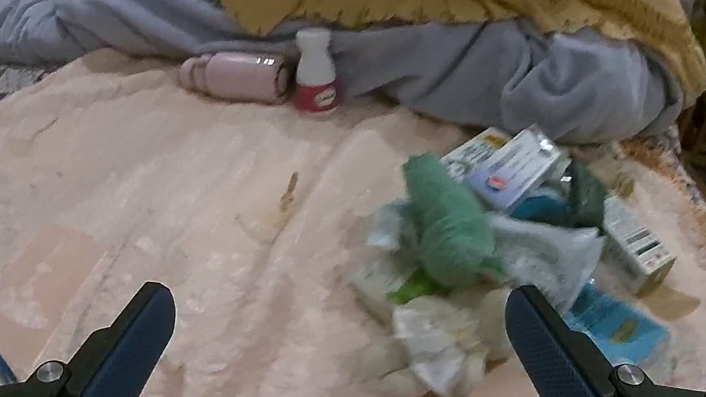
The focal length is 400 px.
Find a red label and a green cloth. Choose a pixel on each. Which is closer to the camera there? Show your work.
Red label: pixel (314, 99), depth ≈ 49.0 cm
Green cloth: pixel (456, 238), depth ≈ 25.0 cm
Depths: 25.0 < 49.0
Answer: green cloth
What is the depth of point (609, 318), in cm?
22.8
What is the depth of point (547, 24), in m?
0.372
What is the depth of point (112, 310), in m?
0.253
